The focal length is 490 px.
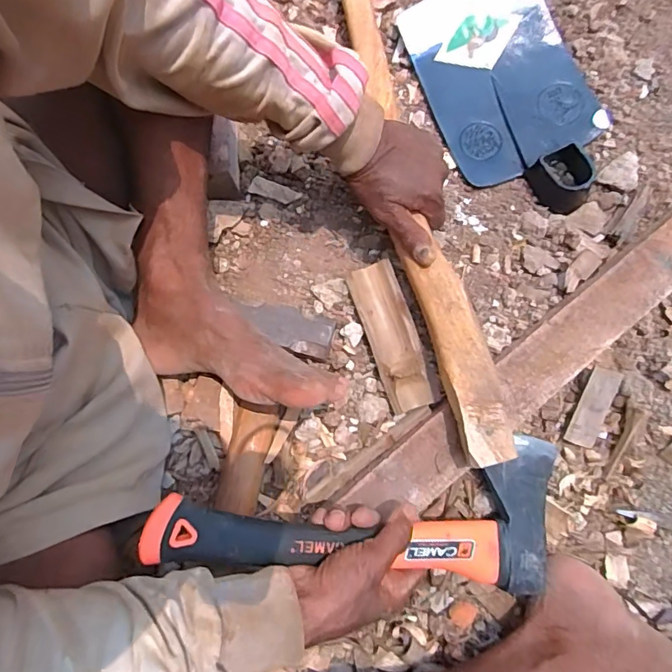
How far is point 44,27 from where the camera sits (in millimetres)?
235

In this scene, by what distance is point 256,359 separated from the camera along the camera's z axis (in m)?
0.404

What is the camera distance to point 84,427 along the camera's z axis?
0.405 meters

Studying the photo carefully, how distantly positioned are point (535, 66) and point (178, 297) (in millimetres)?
476

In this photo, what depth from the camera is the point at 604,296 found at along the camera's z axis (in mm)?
477

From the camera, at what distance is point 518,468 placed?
45.0 centimetres

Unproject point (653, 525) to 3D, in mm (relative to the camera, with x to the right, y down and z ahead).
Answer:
(287, 172, 443)

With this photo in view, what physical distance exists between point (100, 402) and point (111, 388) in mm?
14

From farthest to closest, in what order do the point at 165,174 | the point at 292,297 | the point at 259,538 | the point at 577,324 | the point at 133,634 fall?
the point at 292,297, the point at 577,324, the point at 165,174, the point at 259,538, the point at 133,634

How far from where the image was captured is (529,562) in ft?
1.384

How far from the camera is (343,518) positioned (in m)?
0.388

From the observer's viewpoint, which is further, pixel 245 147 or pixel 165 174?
pixel 245 147

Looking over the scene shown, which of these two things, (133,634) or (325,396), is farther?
(325,396)

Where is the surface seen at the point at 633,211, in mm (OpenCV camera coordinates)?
(316, -133, 521)

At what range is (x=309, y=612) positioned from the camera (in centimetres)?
33.4

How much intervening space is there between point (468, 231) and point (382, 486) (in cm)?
28.2

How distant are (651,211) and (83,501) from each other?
61.6 centimetres

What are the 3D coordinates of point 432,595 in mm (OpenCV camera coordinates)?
(90, 241, 455)

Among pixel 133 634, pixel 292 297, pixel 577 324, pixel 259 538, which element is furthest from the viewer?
pixel 292 297

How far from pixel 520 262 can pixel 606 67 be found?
0.852ft

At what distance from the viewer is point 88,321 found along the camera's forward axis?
388mm

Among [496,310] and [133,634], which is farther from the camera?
[496,310]

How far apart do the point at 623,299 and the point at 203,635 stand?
18.06 inches
